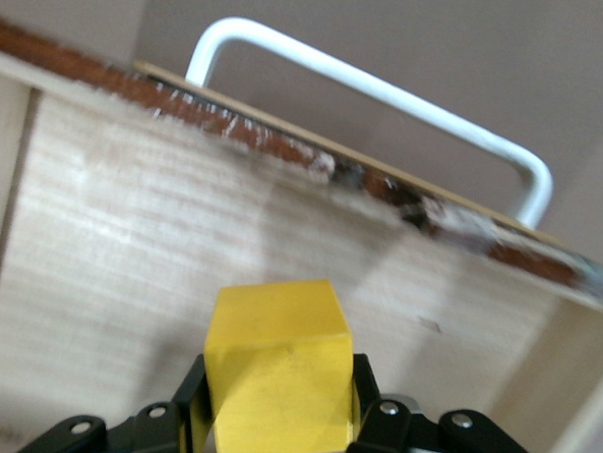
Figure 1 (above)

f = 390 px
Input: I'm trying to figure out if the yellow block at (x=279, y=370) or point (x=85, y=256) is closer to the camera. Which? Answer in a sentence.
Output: Between the yellow block at (x=279, y=370) and point (x=85, y=256), the lens is nearest to the yellow block at (x=279, y=370).
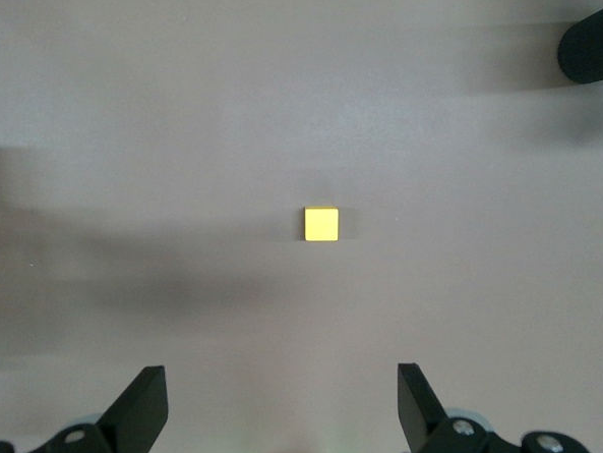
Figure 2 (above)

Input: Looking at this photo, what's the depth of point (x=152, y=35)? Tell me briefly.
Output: The range from the camera to point (x=152, y=35) is 61.6 centimetres.
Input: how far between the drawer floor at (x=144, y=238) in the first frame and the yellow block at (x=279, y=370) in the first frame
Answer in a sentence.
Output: distance from the drawer floor at (x=144, y=238) in the first frame to the yellow block at (x=279, y=370) in the first frame is roughly 11.1 centimetres
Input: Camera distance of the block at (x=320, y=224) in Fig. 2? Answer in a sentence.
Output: Relative to the camera, the block at (x=320, y=224) in Fig. 2 sits at a depth of 61.6 centimetres.
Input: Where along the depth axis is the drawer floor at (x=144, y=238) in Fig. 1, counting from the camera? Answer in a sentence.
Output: The camera sees the drawer floor at (x=144, y=238) in Fig. 1 at a depth of 20.3 centimetres.
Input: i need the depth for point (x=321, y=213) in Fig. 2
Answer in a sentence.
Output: Point (x=321, y=213) in Fig. 2 appears at a camera distance of 61.6 centimetres.
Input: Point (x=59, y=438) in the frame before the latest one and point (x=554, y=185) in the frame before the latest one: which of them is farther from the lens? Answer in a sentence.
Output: When point (x=59, y=438) in the frame before the latest one and point (x=554, y=185) in the frame before the latest one are compared by camera distance, the farther is point (x=554, y=185) in the frame before the latest one.
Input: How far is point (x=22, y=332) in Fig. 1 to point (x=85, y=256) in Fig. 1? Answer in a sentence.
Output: Measured in 3D, the distance from point (x=22, y=332) in Fig. 1 to point (x=85, y=256) in Fig. 1 is 6.2 centimetres.
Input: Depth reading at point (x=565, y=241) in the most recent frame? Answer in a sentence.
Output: In camera coordinates, point (x=565, y=241) in the most recent frame has a depth of 66.4 centimetres.
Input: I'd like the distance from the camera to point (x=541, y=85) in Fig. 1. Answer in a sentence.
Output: The range from the camera to point (x=541, y=85) in Fig. 1 is 29.7 centimetres.
